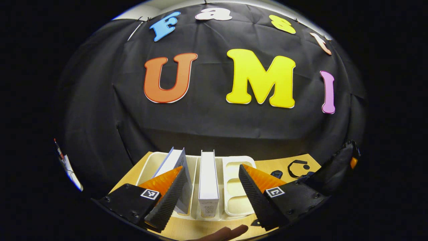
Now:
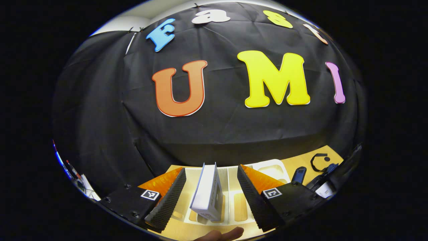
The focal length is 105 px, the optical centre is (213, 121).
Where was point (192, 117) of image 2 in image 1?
[173, 105]
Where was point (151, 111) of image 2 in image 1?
[137, 95]
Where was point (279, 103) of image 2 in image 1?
[260, 102]
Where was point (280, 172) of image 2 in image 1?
hidden
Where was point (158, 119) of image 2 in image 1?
[142, 104]
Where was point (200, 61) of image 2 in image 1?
[191, 54]
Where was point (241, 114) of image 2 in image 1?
[221, 108]
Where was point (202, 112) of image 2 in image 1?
[184, 102]
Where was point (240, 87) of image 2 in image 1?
[225, 82]
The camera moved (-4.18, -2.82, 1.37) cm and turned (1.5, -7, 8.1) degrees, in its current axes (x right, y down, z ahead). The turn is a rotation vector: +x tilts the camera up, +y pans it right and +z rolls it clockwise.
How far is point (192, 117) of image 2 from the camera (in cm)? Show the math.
Same point in image 1: (173, 105)
Lens distortion: small
Corrected for the turn = (173, 105) rotated by (-1.5, 7, -8.1) degrees = (186, 113)
Disparity in x = 186 - 192 = -6 px, too small to triangulate
Estimated depth ≈ 47.5 cm
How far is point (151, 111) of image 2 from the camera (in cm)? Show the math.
Same point in image 1: (137, 95)
Lens distortion: too large to triangulate
Estimated depth ≈ 48.6 cm
